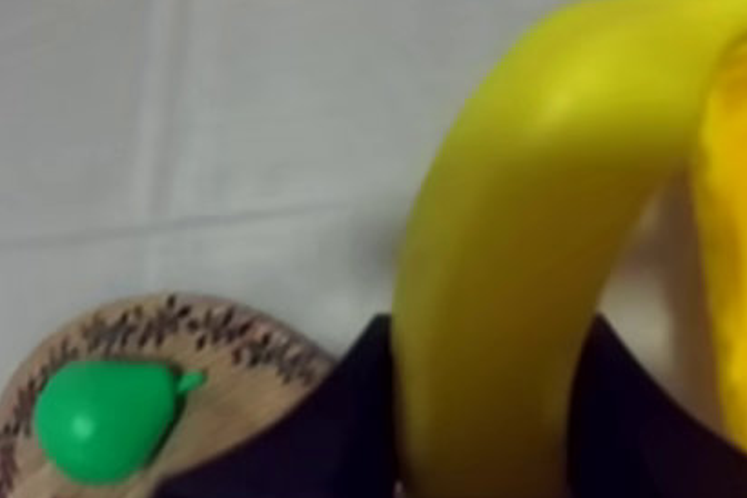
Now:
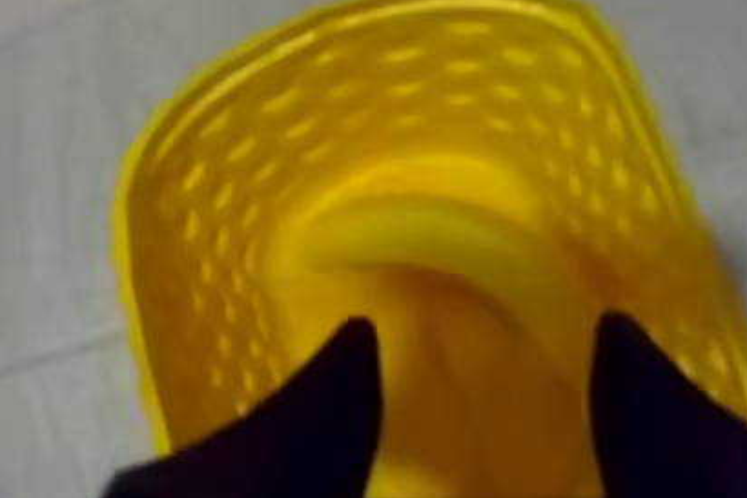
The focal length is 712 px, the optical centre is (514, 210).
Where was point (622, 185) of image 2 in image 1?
out of view
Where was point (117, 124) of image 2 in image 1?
out of view
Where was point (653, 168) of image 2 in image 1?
out of view
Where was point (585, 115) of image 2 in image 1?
out of view
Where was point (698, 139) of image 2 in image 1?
out of view
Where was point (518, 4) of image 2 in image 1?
out of view
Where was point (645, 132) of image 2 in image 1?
out of view
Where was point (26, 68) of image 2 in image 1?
out of view
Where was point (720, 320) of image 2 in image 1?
out of view
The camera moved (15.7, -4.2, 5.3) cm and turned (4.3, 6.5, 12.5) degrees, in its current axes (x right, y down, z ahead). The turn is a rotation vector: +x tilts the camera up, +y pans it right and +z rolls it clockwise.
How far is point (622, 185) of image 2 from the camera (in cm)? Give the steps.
Match in image 1: out of view, so can't triangulate
Depth ~ 25.7 cm
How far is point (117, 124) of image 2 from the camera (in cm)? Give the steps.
Match in image 1: out of view, so can't triangulate
Depth ~ 33.3 cm
